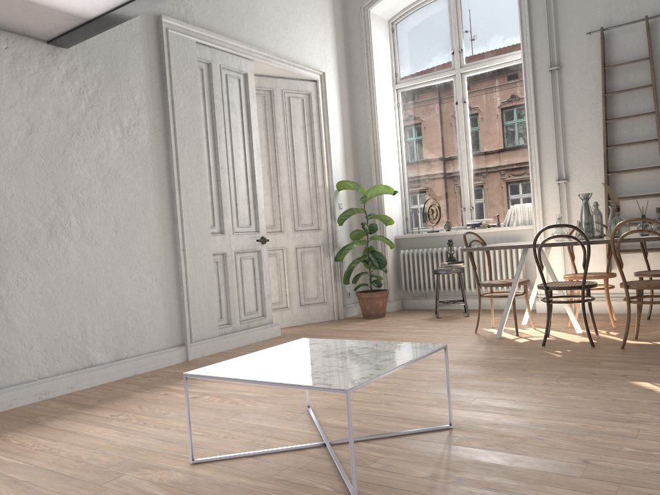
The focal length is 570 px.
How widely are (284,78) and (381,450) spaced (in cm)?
498

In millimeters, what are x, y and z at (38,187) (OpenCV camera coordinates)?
(-1992, -445, 3904)

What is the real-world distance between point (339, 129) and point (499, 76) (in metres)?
1.98

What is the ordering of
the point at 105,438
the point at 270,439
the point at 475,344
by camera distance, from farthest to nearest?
the point at 475,344 → the point at 105,438 → the point at 270,439

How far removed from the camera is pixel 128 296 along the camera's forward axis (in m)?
4.44

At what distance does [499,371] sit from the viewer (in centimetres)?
367

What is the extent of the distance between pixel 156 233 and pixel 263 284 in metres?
1.39

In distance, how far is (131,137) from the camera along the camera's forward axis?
4538mm

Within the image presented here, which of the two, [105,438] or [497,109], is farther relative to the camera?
[497,109]

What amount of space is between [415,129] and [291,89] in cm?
177

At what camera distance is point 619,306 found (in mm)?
5623

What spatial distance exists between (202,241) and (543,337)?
119 inches

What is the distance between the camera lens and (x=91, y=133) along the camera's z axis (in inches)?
168

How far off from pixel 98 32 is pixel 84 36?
12 cm

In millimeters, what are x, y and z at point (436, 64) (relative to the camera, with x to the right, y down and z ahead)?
(1330, -2348, 7127)

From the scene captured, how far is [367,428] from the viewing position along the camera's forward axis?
2.75 m

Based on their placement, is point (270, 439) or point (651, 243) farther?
point (651, 243)

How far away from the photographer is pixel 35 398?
3786 mm

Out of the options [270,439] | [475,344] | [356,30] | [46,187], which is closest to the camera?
[270,439]

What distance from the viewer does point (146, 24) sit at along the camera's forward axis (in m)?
4.72

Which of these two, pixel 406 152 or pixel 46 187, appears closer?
pixel 46 187

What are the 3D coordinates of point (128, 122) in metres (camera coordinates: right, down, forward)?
(-1.60, -1.03, 4.53)

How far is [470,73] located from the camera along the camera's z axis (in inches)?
271
